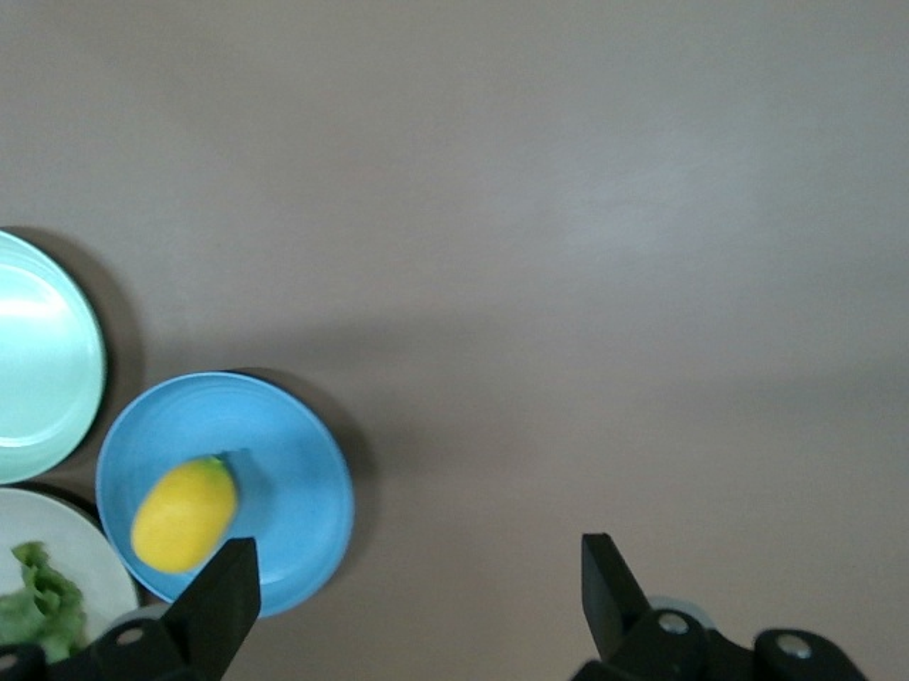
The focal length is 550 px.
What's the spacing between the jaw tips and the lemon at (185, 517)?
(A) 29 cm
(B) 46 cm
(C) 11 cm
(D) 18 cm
A
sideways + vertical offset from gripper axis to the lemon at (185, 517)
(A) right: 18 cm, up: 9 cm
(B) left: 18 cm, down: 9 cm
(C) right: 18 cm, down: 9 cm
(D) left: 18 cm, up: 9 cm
B
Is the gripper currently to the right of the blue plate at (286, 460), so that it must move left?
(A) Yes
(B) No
A
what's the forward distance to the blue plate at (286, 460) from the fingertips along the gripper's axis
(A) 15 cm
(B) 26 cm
B
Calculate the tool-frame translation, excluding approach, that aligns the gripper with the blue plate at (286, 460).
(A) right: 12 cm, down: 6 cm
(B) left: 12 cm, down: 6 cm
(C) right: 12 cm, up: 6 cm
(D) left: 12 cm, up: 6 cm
B
